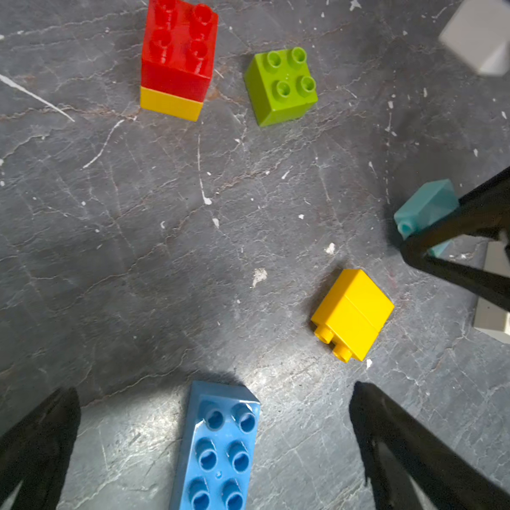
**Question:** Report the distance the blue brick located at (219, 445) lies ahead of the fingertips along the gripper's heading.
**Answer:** 0.6 inches

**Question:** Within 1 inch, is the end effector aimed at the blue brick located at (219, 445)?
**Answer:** no

